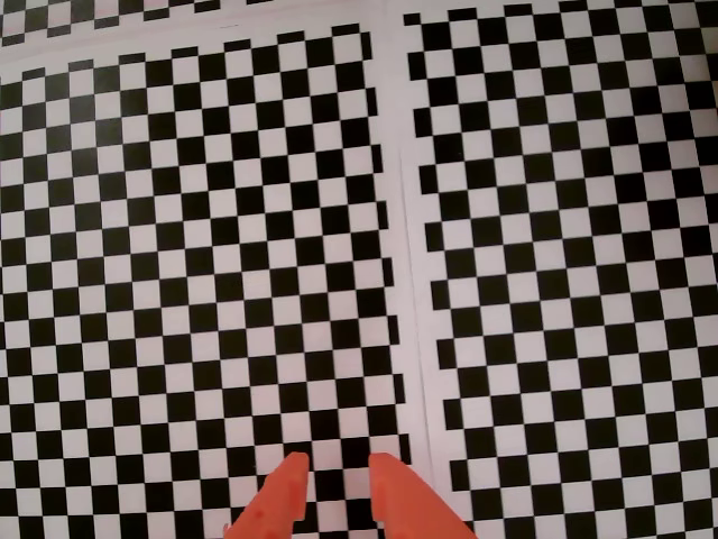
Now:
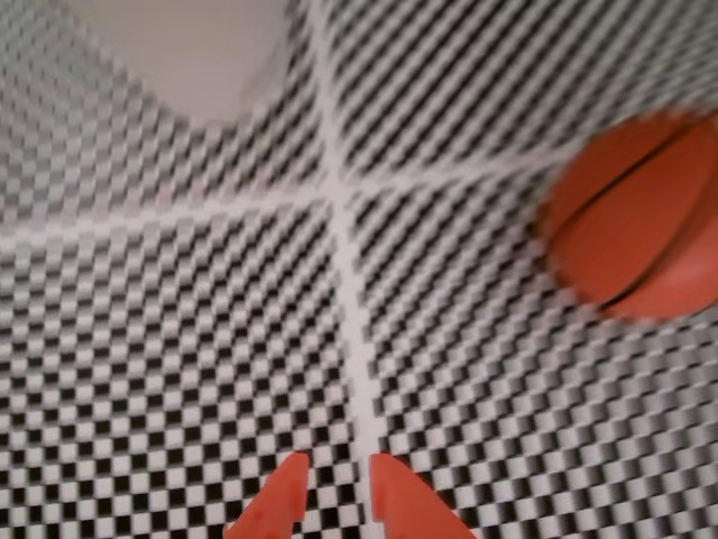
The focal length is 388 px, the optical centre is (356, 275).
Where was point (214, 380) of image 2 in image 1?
[178, 301]
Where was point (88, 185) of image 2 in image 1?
out of view
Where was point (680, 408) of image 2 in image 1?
out of view
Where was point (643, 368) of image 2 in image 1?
out of view
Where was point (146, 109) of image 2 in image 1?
out of view
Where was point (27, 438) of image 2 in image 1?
out of view
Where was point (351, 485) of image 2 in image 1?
hidden
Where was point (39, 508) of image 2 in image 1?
out of view
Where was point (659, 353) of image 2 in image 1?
out of view
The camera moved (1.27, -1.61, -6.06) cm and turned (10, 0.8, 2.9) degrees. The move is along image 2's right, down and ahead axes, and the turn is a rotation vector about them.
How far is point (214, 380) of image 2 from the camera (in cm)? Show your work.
Match in image 1: (178, 301)
Lens distortion: small
With the camera's turn undone = (178, 301) rotated by (-10, -0.8, -2.9) degrees = (169, 381)
Disparity in x = 169 − 214 = -45 px
Pixels from centre = 169 − 356 = -187 px
Depth = (focal length × move right − pixels from centre × move ahead) / disparity = (388 × 1.27 − (-187) × (-6.06)) / (-45) = (492.76 − 1133.22) / (-45) = -640.46 / (-45) = 14.2 cm
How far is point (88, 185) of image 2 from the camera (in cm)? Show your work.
Match in image 1: out of view, so can't triangulate
Estimated depth ≈ 14.9 cm
